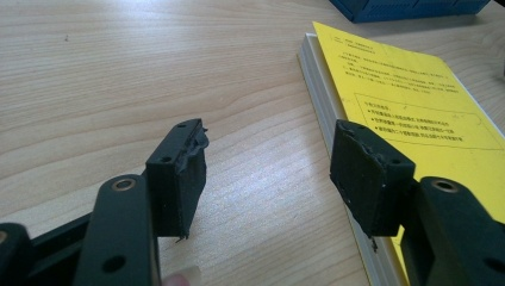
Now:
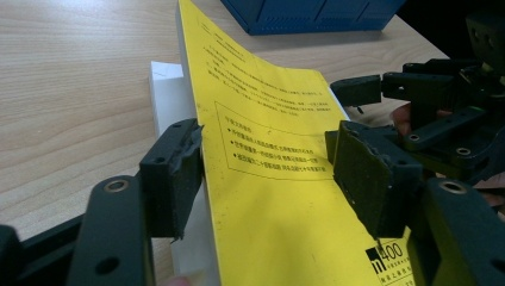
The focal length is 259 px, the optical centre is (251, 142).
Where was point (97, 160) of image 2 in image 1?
[265, 122]
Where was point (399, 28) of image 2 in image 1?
[495, 11]
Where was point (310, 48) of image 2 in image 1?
[408, 34]
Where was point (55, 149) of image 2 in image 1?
[235, 112]
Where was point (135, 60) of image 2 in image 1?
[270, 45]
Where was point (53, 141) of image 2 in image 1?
[232, 106]
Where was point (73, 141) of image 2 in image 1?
[245, 107]
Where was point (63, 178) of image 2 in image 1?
[247, 134]
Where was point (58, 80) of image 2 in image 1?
[222, 60]
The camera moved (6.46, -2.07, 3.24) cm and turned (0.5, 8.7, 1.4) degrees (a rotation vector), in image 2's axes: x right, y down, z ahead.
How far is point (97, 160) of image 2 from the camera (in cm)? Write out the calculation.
Match in image 1: (265, 122)
Lens distortion: small
Corrected for the turn = (265, 122) rotated by (-0.5, -8.7, -1.4) degrees = (225, 124)
Parallax in x = 225 - 97 = 128 px
Pixels from centre = 225 - 251 = -26 px
Depth = (focal length × move right - pixels from centre × move ahead) / parallax = (259 × 6.46 - (-26) × 3.24) / 128 = (1673.14 - (-84.24)) / 128 = 1757.38 / 128 = 13.7 cm
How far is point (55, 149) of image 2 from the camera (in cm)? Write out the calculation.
Match in image 1: (235, 112)
Lens distortion: small
Corrected for the turn = (235, 112) rotated by (-0.5, -8.7, -1.4) degrees = (194, 115)
Parallax in x = 194 - 55 = 139 px
Pixels from centre = 194 - 251 = -57 px
Depth = (focal length × move right - pixels from centre × move ahead) / parallax = (259 × 6.46 - (-57) × 3.24) / 139 = (1673.14 - (-184.68)) / 139 = 1857.82 / 139 = 13.4 cm
